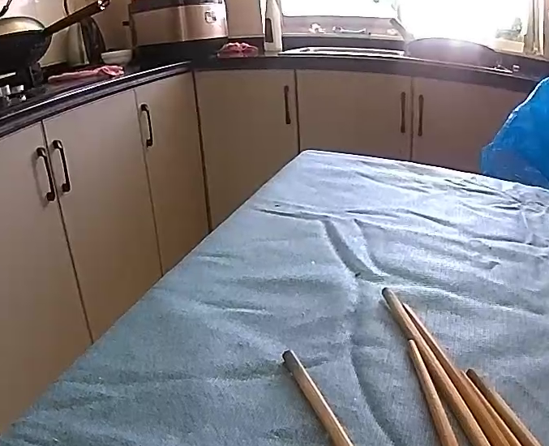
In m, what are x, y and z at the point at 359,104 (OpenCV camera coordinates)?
(0.276, -0.384, 1.550)

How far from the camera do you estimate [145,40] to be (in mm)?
1654

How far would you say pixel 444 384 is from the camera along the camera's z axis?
25.7 centimetres

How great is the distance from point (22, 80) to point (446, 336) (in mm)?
1269

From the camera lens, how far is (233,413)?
24.0cm

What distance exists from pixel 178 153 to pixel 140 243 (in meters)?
0.35

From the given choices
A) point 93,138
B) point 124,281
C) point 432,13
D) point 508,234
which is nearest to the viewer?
point 508,234

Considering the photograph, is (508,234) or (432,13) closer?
(508,234)

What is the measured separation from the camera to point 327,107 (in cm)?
158.7

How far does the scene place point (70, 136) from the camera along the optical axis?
1109 mm

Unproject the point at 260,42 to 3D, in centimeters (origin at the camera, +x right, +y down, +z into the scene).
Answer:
(-3.2, -75.5, 198.6)

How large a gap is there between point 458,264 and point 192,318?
0.23m

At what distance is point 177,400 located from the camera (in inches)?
9.67

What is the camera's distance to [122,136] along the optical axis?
131.6 cm

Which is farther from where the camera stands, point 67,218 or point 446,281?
point 67,218

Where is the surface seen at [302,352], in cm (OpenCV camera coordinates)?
(1.7, 7.6, 28.9)

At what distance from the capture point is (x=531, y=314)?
33.5 centimetres

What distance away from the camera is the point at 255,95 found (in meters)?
1.65

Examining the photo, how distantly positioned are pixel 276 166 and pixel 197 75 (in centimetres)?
42.0

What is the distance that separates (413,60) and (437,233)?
45.73 inches

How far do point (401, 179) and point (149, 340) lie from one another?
394mm

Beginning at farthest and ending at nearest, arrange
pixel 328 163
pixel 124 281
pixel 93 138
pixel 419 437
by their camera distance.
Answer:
pixel 124 281 > pixel 93 138 > pixel 328 163 > pixel 419 437

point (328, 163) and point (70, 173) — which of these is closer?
point (328, 163)
